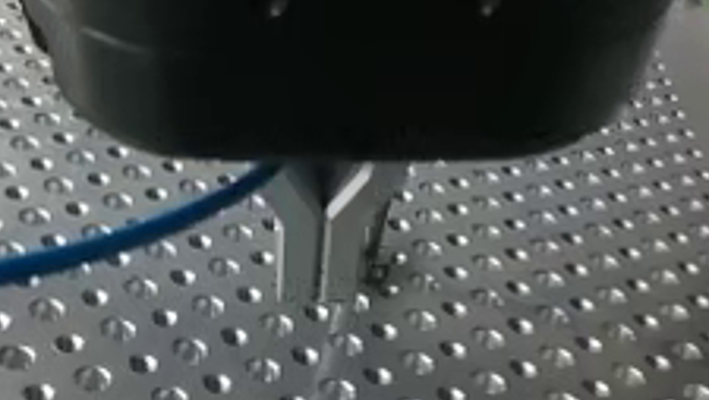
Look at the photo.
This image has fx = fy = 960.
Pixel 657,376 and pixel 647,184: which is further from the camera?
Pixel 647,184
How much distance separates the camera from pixel 609,351 in m?
0.292m
How far from the camera would you say pixel 143,313 is in m?
0.255m
